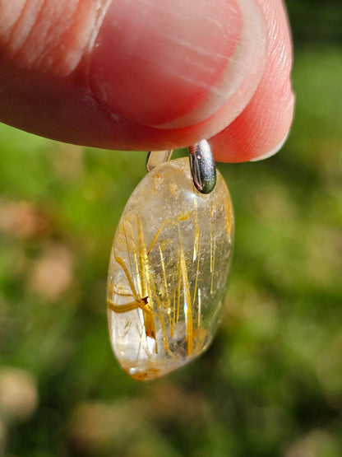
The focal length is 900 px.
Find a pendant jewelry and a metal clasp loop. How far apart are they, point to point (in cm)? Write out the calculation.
Pendant jewelry: pixel (169, 263), depth ≈ 8.2 cm
Metal clasp loop: pixel (196, 165), depth ≈ 8.0 cm
Difference in the image plane ≈ 0.9 cm
Depth difference = 8.2 − 8.0 = 0.2 cm
Straight-line distance = √(difference in the image plane² + depth difference²) = √(0.9² + 0.2²) = 0.9 cm
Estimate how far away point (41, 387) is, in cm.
12.0
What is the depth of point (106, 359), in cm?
12.2
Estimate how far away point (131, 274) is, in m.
0.08
